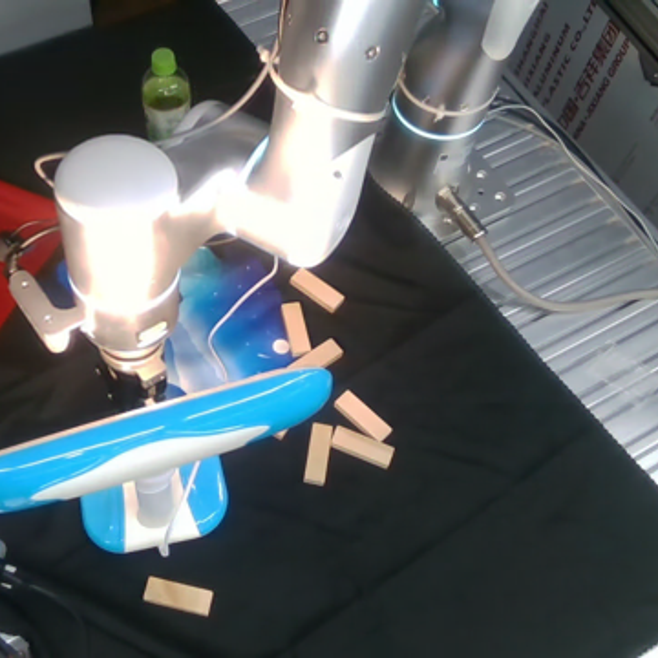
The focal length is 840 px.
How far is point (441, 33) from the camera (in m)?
0.970
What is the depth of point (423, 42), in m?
1.006
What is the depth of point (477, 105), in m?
1.046
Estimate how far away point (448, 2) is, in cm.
92.2
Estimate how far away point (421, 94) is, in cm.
104.2
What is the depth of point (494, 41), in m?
0.940
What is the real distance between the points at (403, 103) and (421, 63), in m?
0.074
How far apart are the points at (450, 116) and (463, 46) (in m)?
0.107
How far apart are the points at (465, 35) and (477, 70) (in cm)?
5.4
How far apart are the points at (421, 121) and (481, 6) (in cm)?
19.5
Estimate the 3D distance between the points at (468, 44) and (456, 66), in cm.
3.5
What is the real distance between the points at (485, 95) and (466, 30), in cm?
12.0
